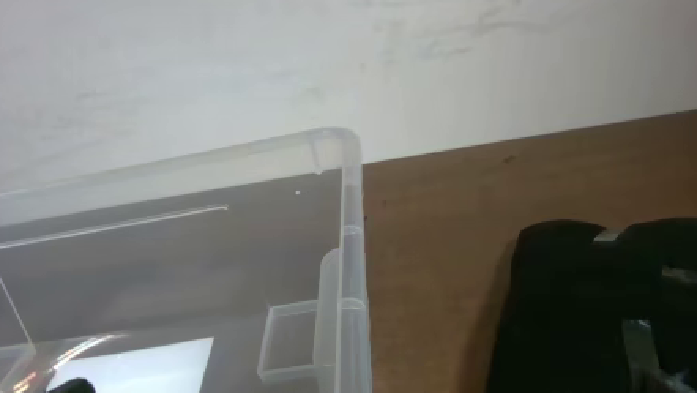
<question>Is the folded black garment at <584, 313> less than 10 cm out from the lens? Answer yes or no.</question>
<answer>no</answer>
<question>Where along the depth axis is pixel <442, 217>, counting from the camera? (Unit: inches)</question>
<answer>19.3 in</answer>
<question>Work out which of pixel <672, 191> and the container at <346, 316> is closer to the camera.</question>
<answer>the container at <346, 316></answer>
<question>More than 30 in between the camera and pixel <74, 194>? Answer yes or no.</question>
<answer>no</answer>
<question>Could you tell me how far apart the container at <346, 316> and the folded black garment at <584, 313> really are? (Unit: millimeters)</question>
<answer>160 mm</answer>
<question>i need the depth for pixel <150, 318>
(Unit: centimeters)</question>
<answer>40.8 cm</answer>
